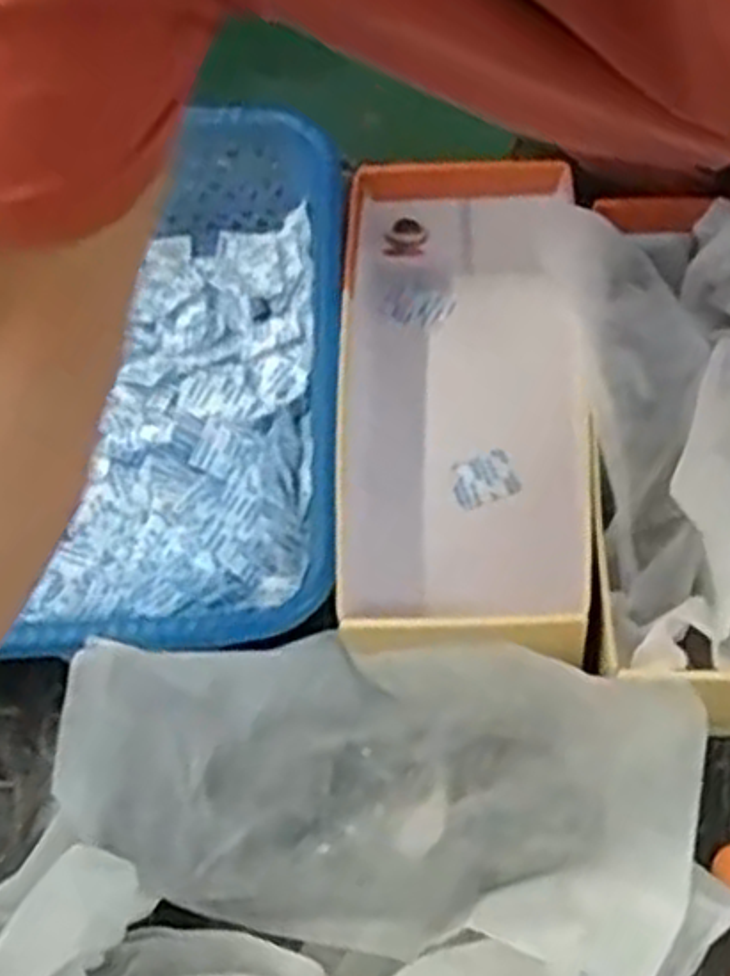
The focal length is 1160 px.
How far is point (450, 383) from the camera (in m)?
0.586
